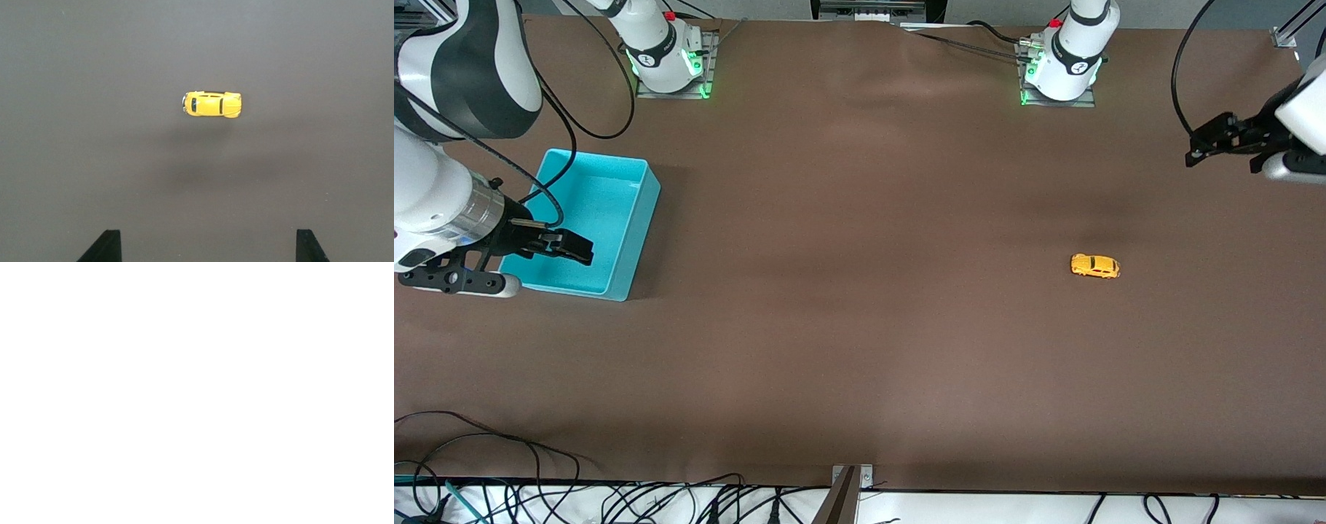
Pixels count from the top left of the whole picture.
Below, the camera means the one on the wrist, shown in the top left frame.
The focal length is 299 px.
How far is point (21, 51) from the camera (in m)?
0.550
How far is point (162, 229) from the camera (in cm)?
62.9
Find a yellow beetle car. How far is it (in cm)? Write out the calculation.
Position in the image: (212, 104)
Opposite edges: (182, 104), (241, 105)
Size in the image = sqrt((241 - 182)**2 + (105 - 104)**2) = 59 px
Actual size ~ 11.1 cm
Depth = focal length * actual size / size in the image = 299 * 11.1 / 59 = 56.3 cm
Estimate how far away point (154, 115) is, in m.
0.578
